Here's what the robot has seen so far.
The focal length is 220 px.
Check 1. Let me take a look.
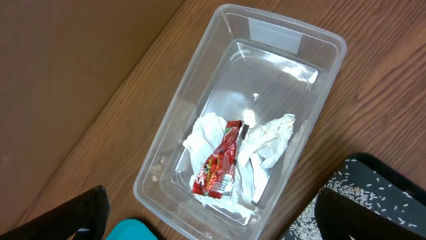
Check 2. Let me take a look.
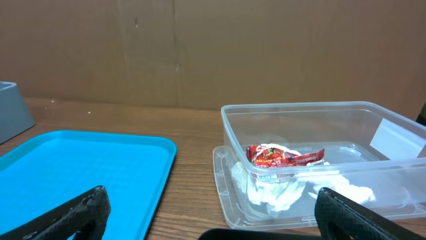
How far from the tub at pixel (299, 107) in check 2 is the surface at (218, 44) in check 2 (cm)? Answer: ~26.9 centimetres
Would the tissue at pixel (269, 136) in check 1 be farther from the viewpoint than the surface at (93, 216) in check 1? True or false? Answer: true
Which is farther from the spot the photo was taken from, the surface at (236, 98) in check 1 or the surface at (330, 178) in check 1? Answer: the surface at (236, 98) in check 1
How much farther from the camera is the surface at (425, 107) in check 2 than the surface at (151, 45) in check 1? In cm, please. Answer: 10.3 centimetres
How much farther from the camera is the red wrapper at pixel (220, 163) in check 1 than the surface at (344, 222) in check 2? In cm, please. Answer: 27.0 centimetres
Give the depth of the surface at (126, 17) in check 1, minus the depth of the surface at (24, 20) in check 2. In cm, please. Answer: -21.1 centimetres
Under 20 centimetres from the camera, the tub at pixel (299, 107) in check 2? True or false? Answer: false
